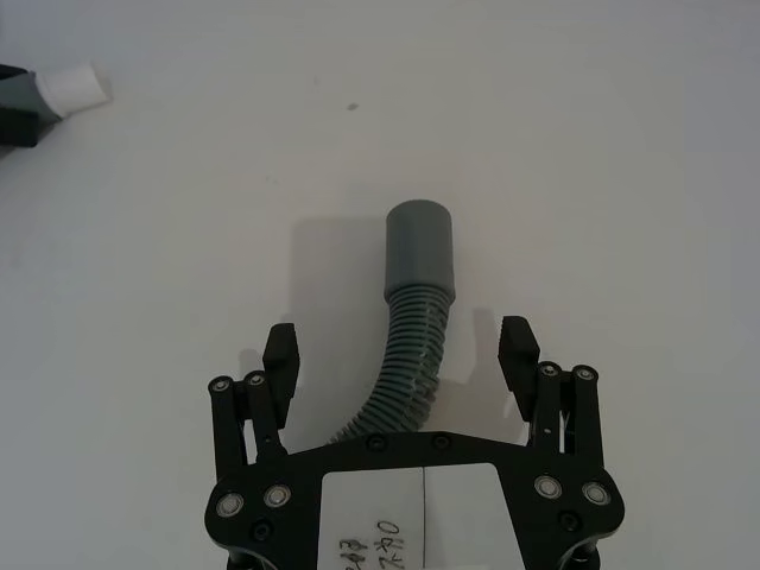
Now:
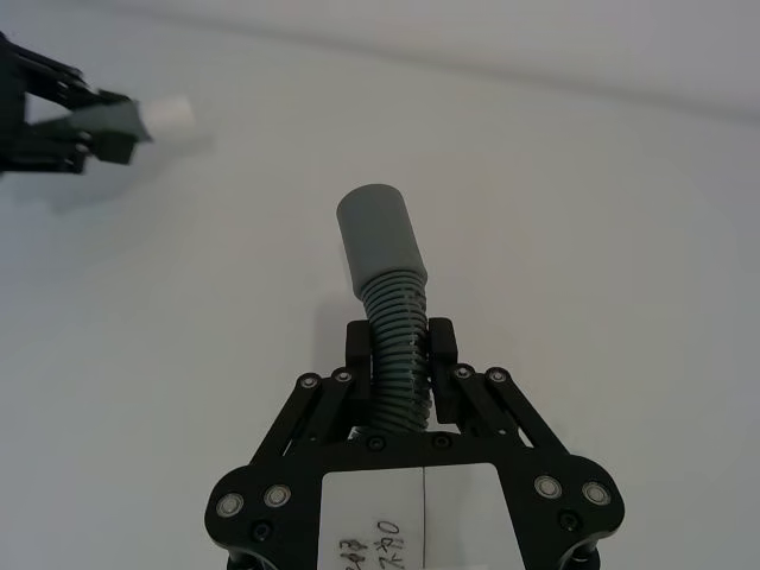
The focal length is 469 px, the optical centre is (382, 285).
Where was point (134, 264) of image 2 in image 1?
[91, 234]
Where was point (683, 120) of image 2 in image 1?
[683, 60]
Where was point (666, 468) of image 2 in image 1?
[659, 433]
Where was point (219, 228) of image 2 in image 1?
[182, 192]
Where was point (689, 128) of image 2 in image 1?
[689, 69]
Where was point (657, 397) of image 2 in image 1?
[651, 360]
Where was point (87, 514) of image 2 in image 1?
[56, 504]
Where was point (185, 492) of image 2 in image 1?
[160, 476]
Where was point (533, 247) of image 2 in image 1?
[522, 204]
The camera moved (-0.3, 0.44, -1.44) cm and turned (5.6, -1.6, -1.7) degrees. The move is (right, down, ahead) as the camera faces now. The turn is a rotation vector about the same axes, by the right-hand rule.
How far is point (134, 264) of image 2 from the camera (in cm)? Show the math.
Same point in image 1: (91, 234)
Lens distortion: small
With the camera's turn undone = (91, 234) rotated by (-5.6, 1.6, 1.7) degrees = (112, 272)
Disparity in x = 112 - 134 = -22 px
Pixels from centre = 112 - 382 = -270 px
Depth = (focal length × move right - pixels from centre × move ahead) / disparity = (469 × (-0.3) - (-270) × (-1.44)) / (-22) = (-140.7 - 388.8) / (-22) = -529.5 / (-22) = 24.1 cm
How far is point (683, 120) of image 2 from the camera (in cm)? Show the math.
Same point in image 1: (683, 60)
Lens distortion: small
With the camera's turn undone = (683, 60) rotated by (-5.6, 1.6, 1.7) degrees = (695, 119)
Disparity in x = 695 - 683 = 12 px
Pixels from centre = 695 - 382 = 313 px
Depth = (focal length × move right - pixels from centre × move ahead) / disparity = (469 × (-0.3) - 313 × (-1.44)) / 12 = (-140.7 - (-450.72)) / 12 = 310.02 / 12 = 25.8 cm
